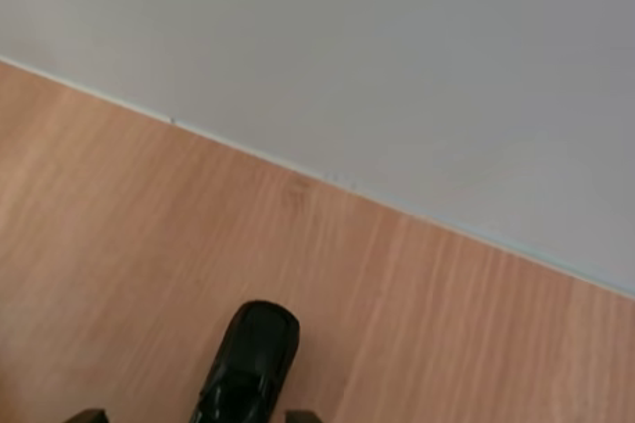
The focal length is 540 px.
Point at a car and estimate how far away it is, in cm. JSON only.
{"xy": [244, 380], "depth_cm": 19.4}
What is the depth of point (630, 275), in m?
0.226
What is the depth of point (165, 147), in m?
0.263
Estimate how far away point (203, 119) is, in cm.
26.0
